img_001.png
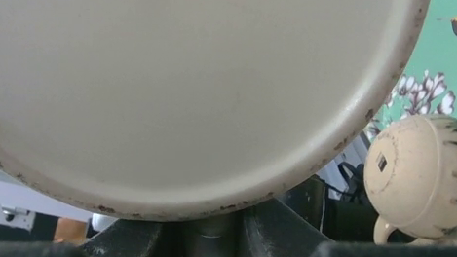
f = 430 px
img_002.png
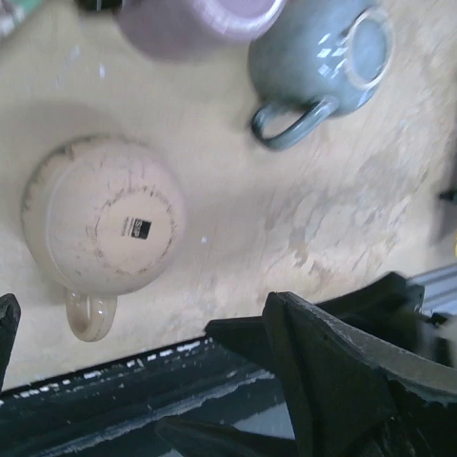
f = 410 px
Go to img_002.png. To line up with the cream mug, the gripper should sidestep left.
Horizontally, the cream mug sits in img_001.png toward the right.
